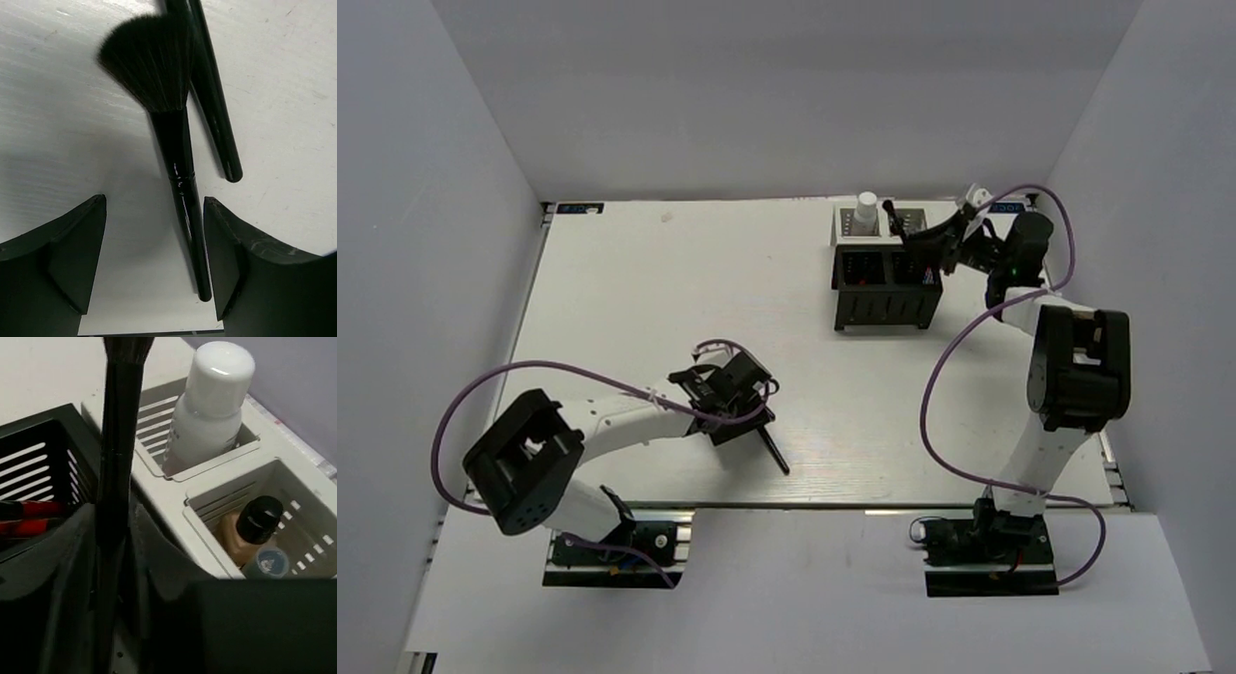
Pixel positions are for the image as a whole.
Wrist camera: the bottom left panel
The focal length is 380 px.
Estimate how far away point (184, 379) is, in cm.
28.8
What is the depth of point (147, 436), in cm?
31.7
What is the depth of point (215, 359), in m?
0.210
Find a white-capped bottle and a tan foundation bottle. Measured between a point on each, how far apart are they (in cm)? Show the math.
White-capped bottle: at (211, 407), depth ≈ 22.2 cm
Tan foundation bottle: at (253, 523), depth ≈ 23.2 cm
Gap in the image plane ≈ 7.5 cm
Depth gap = 23.2 − 22.2 = 1.0 cm
Total distance = √(gap in the image plane² + depth gap²) = √(7.5² + 1.0²) = 7.6 cm
